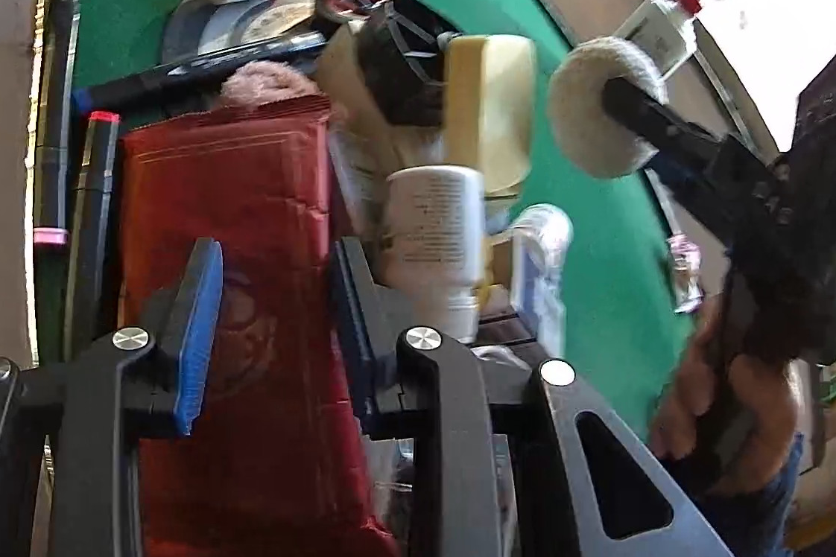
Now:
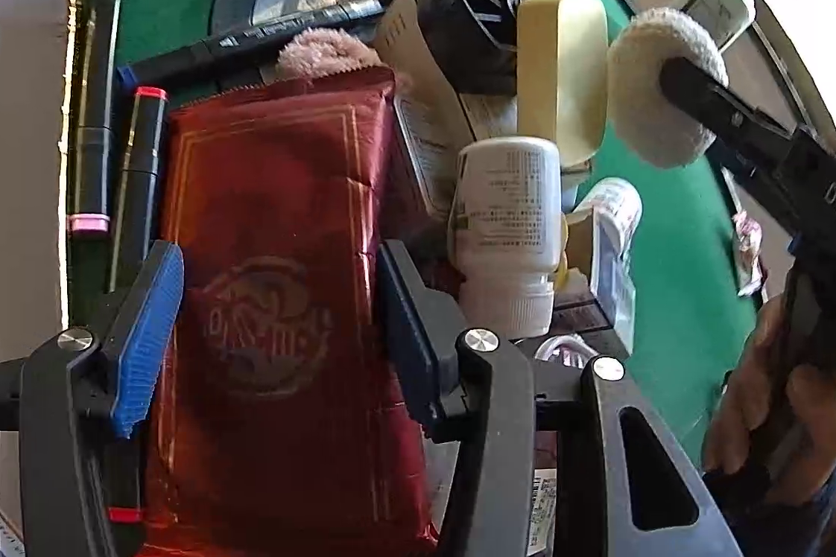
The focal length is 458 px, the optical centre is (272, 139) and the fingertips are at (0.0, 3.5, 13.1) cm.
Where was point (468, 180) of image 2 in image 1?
[394, 204]
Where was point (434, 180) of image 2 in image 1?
[364, 203]
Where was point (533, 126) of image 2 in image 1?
[458, 155]
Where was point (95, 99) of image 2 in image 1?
[53, 120]
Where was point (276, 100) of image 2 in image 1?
[221, 126]
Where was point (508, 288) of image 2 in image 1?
[431, 301]
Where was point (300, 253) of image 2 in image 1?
[245, 266]
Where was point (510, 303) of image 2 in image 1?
[433, 314]
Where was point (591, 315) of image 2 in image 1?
[515, 328]
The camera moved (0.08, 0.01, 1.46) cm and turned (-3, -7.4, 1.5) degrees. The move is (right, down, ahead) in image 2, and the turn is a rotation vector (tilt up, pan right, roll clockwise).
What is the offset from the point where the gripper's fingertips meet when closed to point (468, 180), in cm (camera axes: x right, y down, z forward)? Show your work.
In image 1: (394, 204)
Lens distortion: small
With the camera's turn undone = (394, 204) rotated by (3, 7.4, -1.5) degrees = (460, 178)
Parallax in x = 460 − 468 = -8 px, too small to triangulate
Estimated depth ≈ 12.6 cm
Right of the camera ≈ 5.8 cm
Down from the camera ≈ 1.2 cm
Offset = (right, down, depth) − fingertips = (5.8, 1.2, 12.6) − (0.0, 3.5, 13.1) = (5.8, -2.3, -0.5) cm
If I closed now, would that point be between the fingertips? no
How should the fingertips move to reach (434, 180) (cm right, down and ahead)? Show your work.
In image 1: (364, 203)
Lens distortion: small
With the camera's turn undone = (364, 203) rotated by (3, 7.4, -1.5) degrees = (428, 177)
Parallax in x = 428 − 434 = -6 px, too small to triangulate
Estimated depth ≈ 14.5 cm
Right of the camera ≈ 5.4 cm
Down from the camera ≈ 1.4 cm
Offset = (right, down, depth) − fingertips = (5.4, 1.4, 14.5) − (0.0, 3.5, 13.1) = (5.4, -2.1, 1.4) cm
If I closed now, would that point be between the fingertips? no
